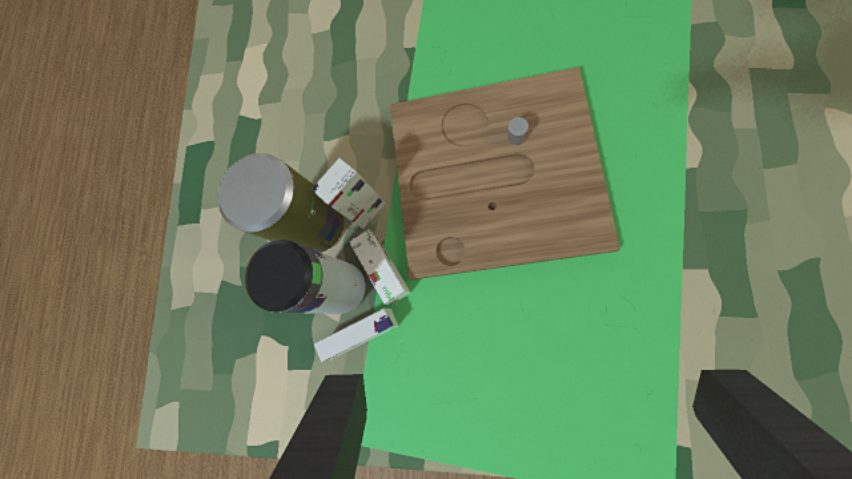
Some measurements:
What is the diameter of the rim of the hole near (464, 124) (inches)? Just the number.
2
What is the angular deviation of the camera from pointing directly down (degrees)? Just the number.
14
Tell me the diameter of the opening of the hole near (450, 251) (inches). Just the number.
1
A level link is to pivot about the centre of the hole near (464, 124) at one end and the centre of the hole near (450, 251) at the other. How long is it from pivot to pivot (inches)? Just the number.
5
